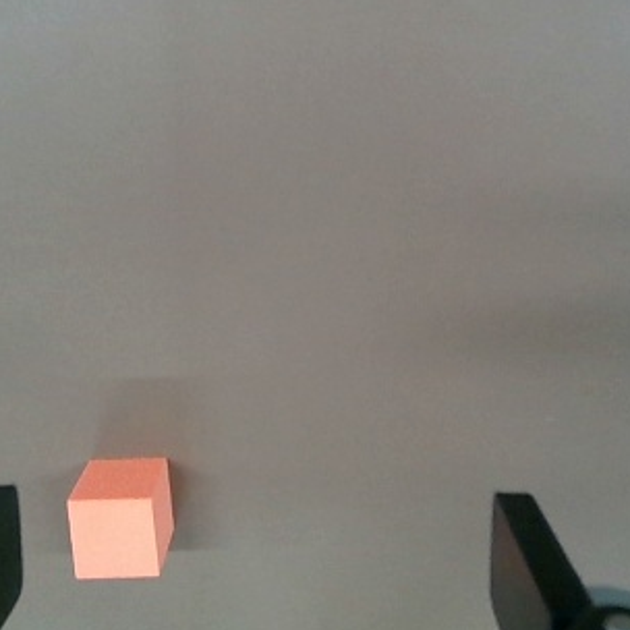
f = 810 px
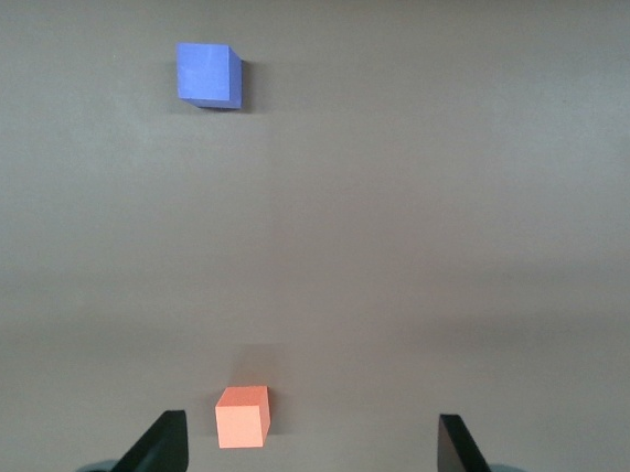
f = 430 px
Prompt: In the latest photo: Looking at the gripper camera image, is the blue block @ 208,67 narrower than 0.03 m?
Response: no

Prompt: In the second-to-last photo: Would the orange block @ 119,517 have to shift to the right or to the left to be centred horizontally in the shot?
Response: right

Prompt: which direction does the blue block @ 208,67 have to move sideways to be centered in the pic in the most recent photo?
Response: right

